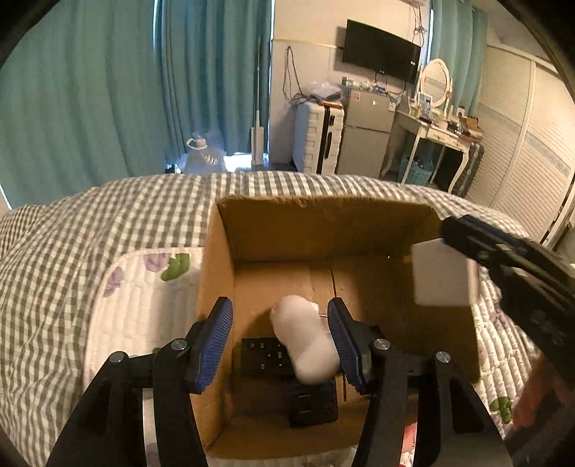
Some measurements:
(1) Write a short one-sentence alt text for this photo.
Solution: A black gripper reaches toward an open cardboard box with white and black items inside, on a bed with a checked cover.
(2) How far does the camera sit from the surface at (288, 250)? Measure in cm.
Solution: Approx. 24cm.
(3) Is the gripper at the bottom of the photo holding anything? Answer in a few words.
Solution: No, it looks empty
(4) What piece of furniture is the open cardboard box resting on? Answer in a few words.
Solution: A bed
